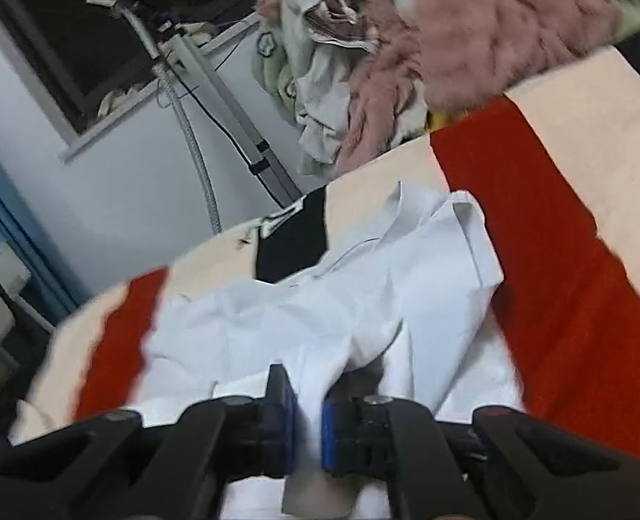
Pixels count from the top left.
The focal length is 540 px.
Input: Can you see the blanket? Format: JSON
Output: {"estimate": true}
